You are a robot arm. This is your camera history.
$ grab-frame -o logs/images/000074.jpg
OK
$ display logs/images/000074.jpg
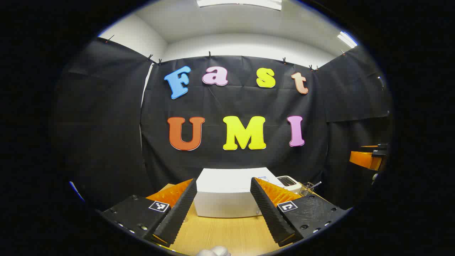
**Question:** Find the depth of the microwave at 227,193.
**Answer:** Approximately 0.388 meters.

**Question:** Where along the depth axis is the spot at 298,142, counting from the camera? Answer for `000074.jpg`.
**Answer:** About 0.856 meters.

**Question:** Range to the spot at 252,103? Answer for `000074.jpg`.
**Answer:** About 0.903 meters from the camera.

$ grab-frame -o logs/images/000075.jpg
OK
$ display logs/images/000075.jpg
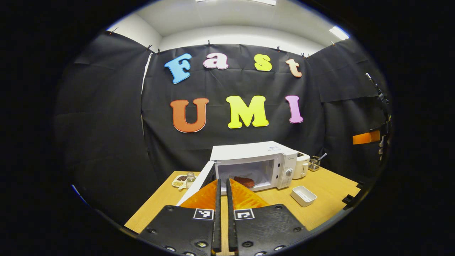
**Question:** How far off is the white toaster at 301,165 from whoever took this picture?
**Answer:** It's about 0.500 meters away.

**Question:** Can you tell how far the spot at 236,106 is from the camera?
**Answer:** Roughly 0.909 meters from the viewpoint.

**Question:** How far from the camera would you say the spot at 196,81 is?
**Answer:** Roughly 0.864 meters.

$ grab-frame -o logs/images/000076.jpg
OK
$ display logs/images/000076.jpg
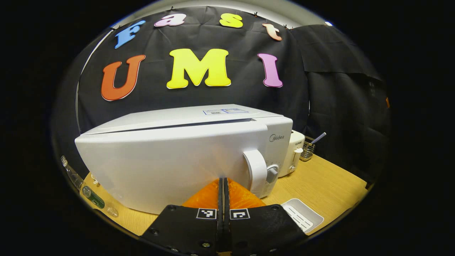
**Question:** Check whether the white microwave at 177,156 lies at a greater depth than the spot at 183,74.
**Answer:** no

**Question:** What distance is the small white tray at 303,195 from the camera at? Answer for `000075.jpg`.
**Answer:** About 0.356 meters.

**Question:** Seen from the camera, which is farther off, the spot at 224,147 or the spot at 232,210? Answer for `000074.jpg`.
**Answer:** Probably the spot at 224,147.

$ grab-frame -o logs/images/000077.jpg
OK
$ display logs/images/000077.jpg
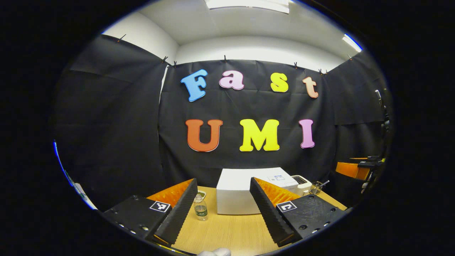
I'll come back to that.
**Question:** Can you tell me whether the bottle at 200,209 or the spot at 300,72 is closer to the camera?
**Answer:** The bottle at 200,209, it seems.

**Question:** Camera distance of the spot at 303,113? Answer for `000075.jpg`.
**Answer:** Roughly 0.925 meters from the viewpoint.

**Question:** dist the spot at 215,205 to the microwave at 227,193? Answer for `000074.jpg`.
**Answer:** approx 0.103 meters

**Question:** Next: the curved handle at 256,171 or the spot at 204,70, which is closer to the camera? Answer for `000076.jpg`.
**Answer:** The curved handle at 256,171 is closer to the camera.

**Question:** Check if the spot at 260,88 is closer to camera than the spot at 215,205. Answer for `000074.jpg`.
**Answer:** no

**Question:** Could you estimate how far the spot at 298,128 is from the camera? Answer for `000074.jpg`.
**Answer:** Roughly 0.863 meters.

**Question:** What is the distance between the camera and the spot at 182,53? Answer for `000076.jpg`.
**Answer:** About 0.470 meters.

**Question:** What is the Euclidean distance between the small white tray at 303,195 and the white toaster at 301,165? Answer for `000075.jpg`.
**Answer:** They're about 0.200 meters apart.

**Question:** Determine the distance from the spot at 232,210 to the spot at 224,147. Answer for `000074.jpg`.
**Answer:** It's about 0.542 meters.

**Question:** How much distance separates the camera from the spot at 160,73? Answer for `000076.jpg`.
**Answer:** Around 0.459 meters.

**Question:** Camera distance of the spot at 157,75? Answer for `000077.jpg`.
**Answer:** 0.809 meters, roughly.

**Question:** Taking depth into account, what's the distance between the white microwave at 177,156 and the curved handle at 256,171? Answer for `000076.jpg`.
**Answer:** I'd say 0.094 meters.

